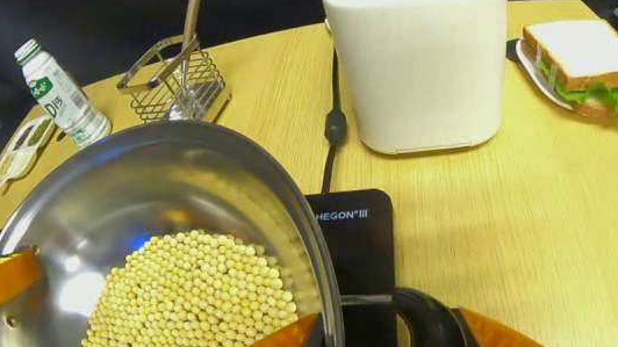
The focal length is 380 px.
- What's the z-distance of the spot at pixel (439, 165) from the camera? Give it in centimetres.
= 29.9
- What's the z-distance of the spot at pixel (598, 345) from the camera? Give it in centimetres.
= 16.0
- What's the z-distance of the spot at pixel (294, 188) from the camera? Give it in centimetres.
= 15.2
